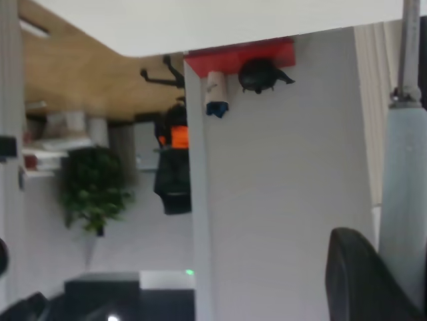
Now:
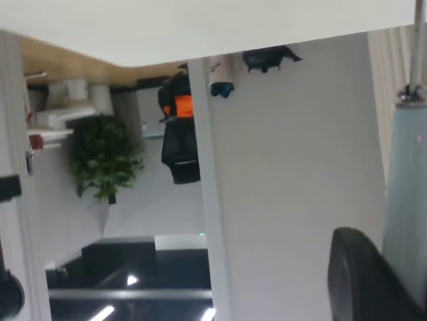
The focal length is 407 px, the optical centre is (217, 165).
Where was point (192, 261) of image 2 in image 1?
[178, 300]
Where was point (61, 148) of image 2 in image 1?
[54, 179]
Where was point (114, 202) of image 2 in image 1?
[102, 235]
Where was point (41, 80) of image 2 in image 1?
[40, 110]
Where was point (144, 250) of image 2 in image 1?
[128, 289]
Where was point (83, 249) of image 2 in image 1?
[66, 284]
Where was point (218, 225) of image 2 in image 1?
[207, 244]
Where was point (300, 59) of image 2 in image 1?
[293, 81]
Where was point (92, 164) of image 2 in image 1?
[83, 194]
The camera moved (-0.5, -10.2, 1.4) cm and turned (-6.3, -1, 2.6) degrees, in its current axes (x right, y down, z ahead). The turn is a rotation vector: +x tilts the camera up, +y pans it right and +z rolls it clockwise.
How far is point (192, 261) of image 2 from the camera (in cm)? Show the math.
In image 1: (178, 300)
Lens distortion: small
With the camera's turn undone = (178, 300) rotated by (6.3, 1, -2.6) degrees = (191, 253)
Shift in y = 253 - 261 = -8 px, too small to triangulate
Depth by eye: about 480.8 cm
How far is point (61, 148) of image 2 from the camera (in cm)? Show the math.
In image 1: (54, 179)
Lens distortion: small
With the camera's turn undone = (54, 179) rotated by (6.3, 1, -2.6) degrees = (62, 141)
Shift in y = 141 - 148 = -7 px, too small to triangulate
Depth by eye: about 476.2 cm
